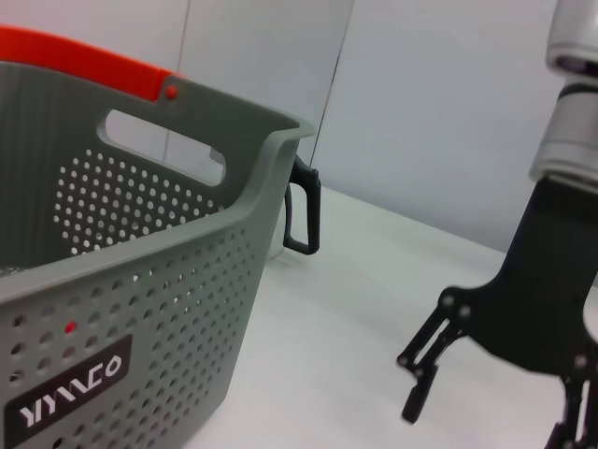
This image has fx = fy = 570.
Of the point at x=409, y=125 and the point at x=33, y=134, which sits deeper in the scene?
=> The more distant is the point at x=409, y=125.
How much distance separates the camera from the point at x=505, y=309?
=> Somewhere near 0.318 m.
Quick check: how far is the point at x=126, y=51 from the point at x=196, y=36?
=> 0.104 m
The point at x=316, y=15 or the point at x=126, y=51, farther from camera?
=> The point at x=316, y=15 is deeper.
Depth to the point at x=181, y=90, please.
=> It's 0.389 m away.
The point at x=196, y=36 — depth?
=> 0.614 m.
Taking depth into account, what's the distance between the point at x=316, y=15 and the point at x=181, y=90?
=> Estimated: 0.497 m.
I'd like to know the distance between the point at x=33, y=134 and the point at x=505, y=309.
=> approx 0.351 m
